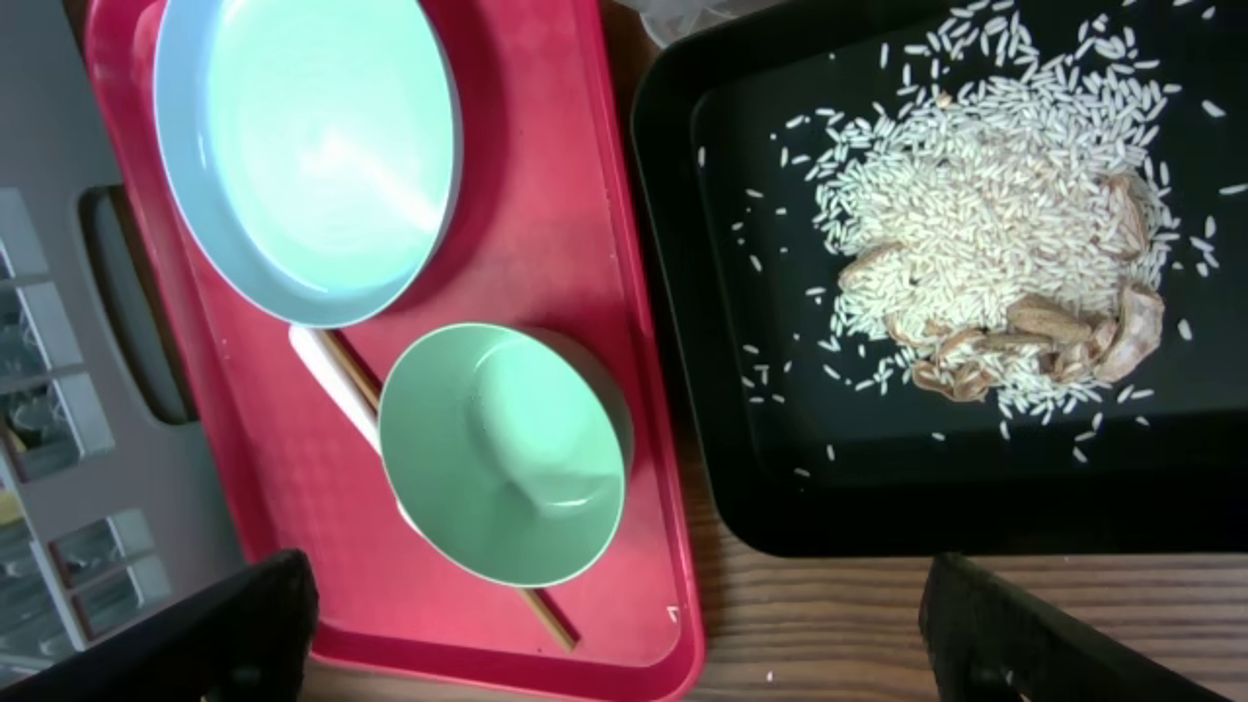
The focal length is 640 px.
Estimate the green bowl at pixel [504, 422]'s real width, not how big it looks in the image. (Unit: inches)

Roughly 4.4 inches.

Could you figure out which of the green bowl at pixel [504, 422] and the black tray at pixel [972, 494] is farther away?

The green bowl.

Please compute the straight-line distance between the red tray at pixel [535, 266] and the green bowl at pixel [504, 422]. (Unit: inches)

Roughly 3.1 inches.

